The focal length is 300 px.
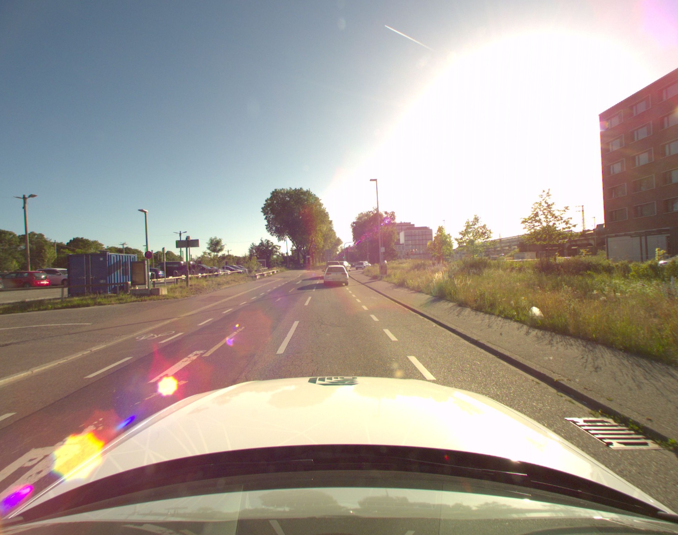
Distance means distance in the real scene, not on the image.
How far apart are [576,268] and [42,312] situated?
84.7 ft

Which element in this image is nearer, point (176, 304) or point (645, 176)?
point (176, 304)

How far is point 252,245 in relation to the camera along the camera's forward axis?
201 ft

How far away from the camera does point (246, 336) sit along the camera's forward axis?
6636 millimetres

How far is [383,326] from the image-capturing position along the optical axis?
294 inches

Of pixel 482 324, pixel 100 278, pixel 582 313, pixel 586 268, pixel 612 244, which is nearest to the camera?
pixel 582 313

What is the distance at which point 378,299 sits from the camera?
524 inches

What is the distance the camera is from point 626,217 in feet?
126

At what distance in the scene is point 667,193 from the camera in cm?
3370

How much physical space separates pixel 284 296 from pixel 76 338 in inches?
351

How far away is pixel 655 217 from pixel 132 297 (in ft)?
167

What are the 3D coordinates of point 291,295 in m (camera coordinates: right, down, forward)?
(-2.49, 1.44, 15.48)

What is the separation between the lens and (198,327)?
8255 mm

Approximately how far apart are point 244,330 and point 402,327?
3.90m

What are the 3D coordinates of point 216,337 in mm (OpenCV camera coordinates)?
(-2825, 1580, 6769)

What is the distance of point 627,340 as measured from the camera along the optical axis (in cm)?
495

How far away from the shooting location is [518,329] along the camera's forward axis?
6.64 m

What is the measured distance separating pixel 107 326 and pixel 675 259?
21391 mm

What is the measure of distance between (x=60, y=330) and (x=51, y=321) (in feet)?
6.91

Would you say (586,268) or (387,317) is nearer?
(387,317)

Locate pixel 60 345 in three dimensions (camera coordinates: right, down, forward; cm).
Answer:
(-645, 179, 670)

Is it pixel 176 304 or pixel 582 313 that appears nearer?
pixel 582 313

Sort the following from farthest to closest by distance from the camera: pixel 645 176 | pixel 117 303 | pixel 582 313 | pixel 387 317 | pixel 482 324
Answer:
pixel 645 176 → pixel 117 303 → pixel 387 317 → pixel 482 324 → pixel 582 313
